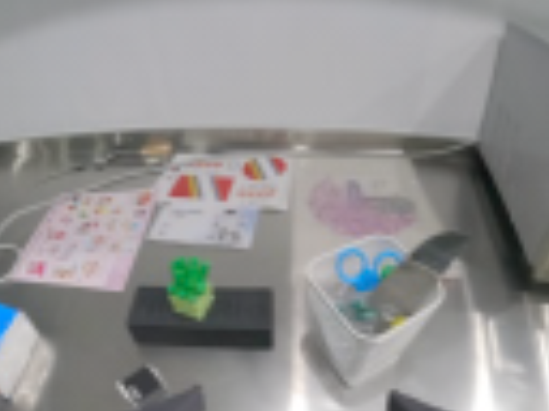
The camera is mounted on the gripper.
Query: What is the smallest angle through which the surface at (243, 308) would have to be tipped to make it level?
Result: Approx. 2 degrees.
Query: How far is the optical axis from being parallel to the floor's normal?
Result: Approx. 52 degrees.
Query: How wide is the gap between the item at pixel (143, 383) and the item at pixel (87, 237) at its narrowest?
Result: Approx. 0.14 metres.
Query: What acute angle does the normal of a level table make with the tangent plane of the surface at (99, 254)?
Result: Approx. 89 degrees.
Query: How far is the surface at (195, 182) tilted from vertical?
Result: Approx. 89 degrees.
